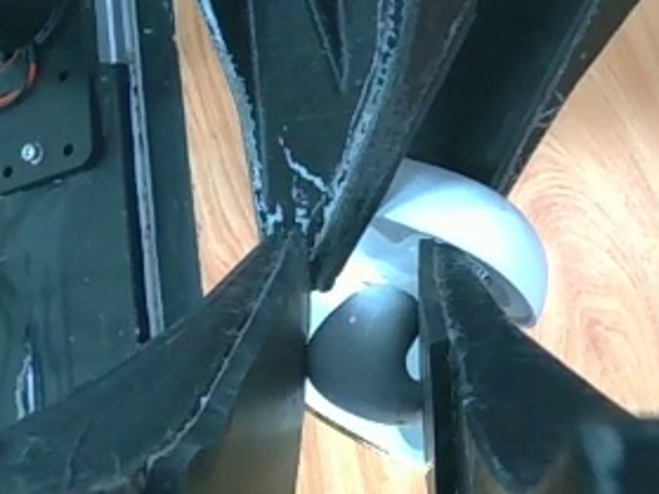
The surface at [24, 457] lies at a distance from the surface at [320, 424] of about fourteen inches.
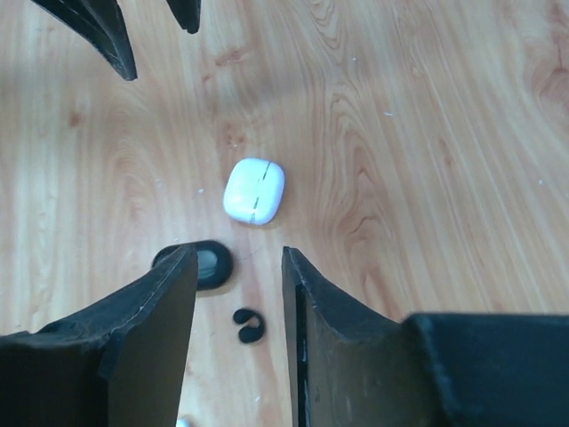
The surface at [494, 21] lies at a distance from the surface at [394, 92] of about four inches.
